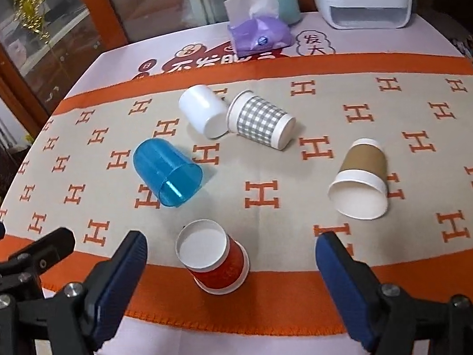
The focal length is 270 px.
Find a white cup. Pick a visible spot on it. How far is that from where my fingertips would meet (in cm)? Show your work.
Where the fingertips would meet: at (233, 236), depth ≈ 12.9 cm
White cup: at (204, 117), depth ≈ 40.9 cm
Forward = object depth - fingertip depth = 40.9 - 12.9 = 28.0 cm
Right of the fingertips ≈ -4.1 cm
Down from the fingertips ≈ -10.5 cm
Straight-line distance = √(forward² + right² + down²) = √(28.0² + (-4.1)² + (-10.5)²) = 30.2 cm
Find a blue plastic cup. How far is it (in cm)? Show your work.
Pixel: (167, 174)
Edges: (149, 187), (183, 153)
Size in the image = √((183 - 149)² + (187 - 153)²) = 48 px
Real size ≈ 6.5 cm
Depth = focal length × real size / size in the image = 270 × 6.5 / 48 = 36.6 cm
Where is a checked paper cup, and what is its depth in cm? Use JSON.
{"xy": [262, 121], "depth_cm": 36.7}
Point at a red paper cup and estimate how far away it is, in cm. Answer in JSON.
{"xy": [215, 263], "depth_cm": 23.7}
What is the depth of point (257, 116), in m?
0.37
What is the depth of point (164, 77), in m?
0.61
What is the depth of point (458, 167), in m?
0.30
